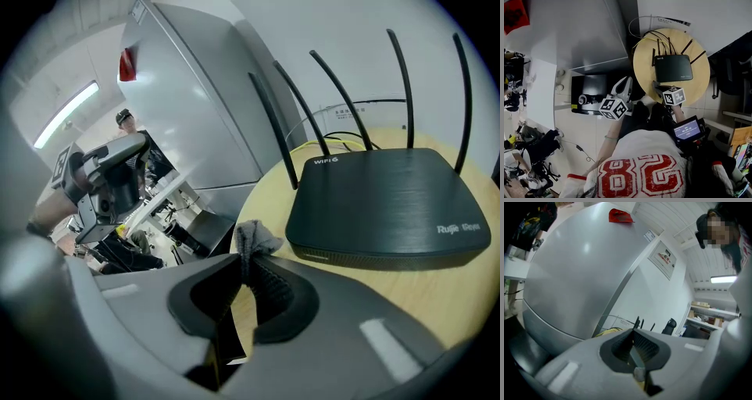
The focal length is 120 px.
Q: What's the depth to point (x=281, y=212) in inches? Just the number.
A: 7.5
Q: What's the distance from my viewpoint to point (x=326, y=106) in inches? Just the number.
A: 11.8
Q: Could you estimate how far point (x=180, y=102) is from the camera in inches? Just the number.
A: 10.1
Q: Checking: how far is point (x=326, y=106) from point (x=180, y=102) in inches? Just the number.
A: 18.2
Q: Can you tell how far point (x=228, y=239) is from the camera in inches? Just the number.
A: 21.5
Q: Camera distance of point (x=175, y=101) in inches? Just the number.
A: 10.2
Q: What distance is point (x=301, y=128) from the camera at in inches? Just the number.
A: 22.0
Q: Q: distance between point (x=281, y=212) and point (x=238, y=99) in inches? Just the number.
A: 14.4
